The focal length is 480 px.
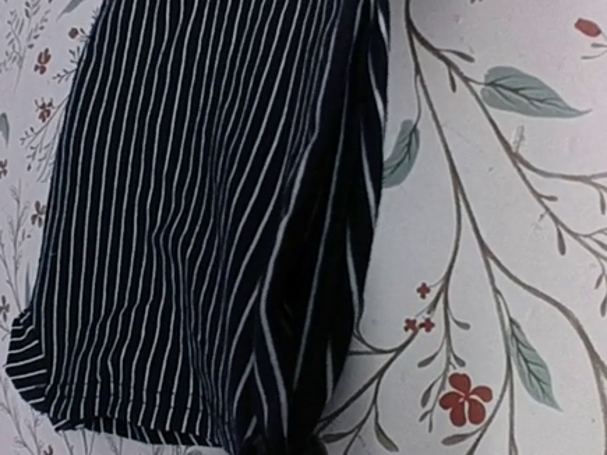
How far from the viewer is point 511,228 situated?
5.12 inches

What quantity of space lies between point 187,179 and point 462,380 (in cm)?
12.0

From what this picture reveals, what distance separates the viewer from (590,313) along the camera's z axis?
118 millimetres

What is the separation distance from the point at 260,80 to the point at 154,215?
67 mm

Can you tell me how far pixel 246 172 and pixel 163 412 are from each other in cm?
9.8

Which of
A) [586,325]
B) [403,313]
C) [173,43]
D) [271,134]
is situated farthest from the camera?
[173,43]

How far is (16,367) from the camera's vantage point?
217 millimetres

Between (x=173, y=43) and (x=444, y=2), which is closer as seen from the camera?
(x=444, y=2)

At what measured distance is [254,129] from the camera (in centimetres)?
16.5

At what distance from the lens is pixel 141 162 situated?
0.186 m

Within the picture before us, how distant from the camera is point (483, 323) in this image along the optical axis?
131mm

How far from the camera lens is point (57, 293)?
201 millimetres

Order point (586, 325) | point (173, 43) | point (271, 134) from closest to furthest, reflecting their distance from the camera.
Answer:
point (586, 325), point (271, 134), point (173, 43)

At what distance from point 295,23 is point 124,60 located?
8.4 centimetres

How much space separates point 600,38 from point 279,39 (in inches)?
4.39

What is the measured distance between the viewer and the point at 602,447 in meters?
0.111

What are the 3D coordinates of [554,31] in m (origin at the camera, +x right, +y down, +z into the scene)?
(0.080, -0.061, 0.128)

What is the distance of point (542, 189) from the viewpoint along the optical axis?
0.417 feet

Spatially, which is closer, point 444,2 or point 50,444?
point 444,2

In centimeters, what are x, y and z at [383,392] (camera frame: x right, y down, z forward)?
(2.5, 5.1, 14.1)

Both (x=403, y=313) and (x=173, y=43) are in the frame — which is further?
(x=173, y=43)

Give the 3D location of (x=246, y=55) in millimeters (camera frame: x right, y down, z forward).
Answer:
(-21, -65, 170)

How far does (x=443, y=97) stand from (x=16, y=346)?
0.776 feet
